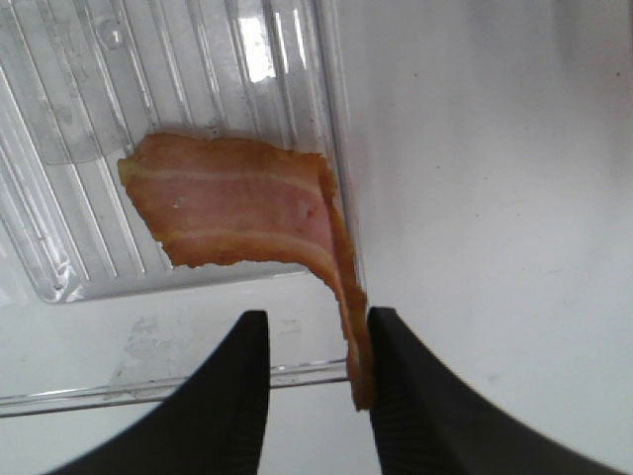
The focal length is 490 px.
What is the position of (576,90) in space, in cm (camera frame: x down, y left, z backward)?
(-4.0, -8.3, -15.7)

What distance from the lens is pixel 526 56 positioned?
0.153 metres

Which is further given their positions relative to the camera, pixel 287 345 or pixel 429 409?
pixel 287 345

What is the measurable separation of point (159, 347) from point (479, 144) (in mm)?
127

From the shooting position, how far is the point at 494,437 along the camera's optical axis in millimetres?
67

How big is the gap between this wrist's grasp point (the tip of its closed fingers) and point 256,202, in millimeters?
62

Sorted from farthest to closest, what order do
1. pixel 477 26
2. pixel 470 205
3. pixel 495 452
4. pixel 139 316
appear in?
pixel 139 316, pixel 470 205, pixel 477 26, pixel 495 452

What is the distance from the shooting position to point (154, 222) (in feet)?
0.560

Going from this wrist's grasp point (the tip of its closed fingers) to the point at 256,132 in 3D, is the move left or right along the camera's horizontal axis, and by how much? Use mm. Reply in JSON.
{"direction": "left", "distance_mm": 20}

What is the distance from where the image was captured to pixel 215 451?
6.4cm

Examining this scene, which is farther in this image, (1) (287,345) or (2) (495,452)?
(1) (287,345)

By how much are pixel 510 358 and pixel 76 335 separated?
0.178 meters

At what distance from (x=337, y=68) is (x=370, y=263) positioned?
72mm

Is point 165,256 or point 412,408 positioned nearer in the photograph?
point 412,408

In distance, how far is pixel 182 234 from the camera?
17.2 cm

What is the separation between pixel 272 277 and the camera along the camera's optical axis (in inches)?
7.35

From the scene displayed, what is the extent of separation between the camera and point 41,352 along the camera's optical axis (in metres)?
0.206

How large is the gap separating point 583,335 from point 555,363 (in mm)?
16

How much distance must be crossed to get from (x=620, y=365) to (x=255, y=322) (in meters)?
0.169

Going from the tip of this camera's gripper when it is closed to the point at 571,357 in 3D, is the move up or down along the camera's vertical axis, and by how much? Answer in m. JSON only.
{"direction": "down", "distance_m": 0.025}

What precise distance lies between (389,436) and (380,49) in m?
0.112

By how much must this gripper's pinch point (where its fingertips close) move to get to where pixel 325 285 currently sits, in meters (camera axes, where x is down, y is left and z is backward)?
(-0.005, -0.004, -0.067)

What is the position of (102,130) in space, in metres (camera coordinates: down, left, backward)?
(-0.029, 0.073, -0.168)

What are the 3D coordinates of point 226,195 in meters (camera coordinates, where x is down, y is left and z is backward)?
(-0.007, 0.030, -0.166)

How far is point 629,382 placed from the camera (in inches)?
7.99

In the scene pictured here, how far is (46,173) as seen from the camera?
176mm

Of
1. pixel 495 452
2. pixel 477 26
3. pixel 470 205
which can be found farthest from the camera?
pixel 470 205
